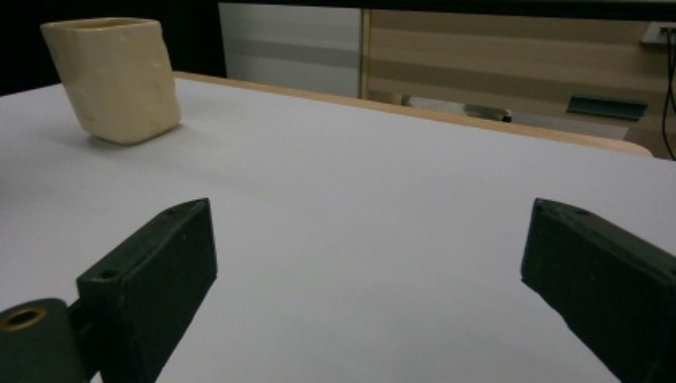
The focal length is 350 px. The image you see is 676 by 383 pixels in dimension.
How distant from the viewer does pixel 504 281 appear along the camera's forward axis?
0.198m

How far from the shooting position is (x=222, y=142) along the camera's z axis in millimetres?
361

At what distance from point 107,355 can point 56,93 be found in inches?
24.34

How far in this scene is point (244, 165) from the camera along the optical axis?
320 mm

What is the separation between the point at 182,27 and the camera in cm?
142.5

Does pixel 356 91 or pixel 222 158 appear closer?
pixel 222 158

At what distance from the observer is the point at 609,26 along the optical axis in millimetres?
1073

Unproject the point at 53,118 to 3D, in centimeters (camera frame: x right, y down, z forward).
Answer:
(-34.7, -8.8, 42.0)

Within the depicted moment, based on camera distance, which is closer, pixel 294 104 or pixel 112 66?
pixel 112 66

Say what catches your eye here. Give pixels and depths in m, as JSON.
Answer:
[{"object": "cup", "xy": [112, 75], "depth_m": 0.314}]

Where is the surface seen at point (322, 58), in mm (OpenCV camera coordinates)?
(-65, -597, 1558)

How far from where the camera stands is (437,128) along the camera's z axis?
1.297ft

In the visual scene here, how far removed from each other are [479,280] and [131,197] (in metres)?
0.259

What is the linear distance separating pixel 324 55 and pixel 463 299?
1.520 m

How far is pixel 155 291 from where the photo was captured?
2.63 inches

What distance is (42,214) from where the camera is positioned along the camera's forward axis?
252 millimetres

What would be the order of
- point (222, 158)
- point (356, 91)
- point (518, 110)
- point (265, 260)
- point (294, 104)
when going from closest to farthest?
point (265, 260)
point (222, 158)
point (294, 104)
point (518, 110)
point (356, 91)

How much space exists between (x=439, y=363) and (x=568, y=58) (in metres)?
1.361
